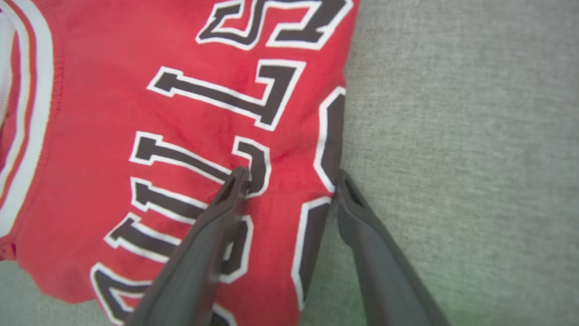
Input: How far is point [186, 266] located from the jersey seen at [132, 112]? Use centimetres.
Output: It's about 8.6 cm.
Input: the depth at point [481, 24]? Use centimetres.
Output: About 9.0 cm.
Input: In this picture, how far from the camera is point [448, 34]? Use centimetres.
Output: Close to 9.2 cm.
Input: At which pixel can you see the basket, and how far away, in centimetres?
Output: I can't find the basket in this picture.
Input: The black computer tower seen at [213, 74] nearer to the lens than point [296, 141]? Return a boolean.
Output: There isn't a black computer tower in this view.
